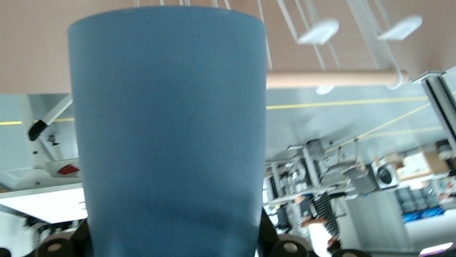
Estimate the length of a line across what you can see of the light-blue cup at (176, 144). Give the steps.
Real size: about 6.2 cm
Opposite edges: (78, 144), (264, 144)
Apparent size = 264 - 78 = 186 px
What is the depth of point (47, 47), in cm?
43.2
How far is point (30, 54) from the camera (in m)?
0.439
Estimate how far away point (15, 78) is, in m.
0.488
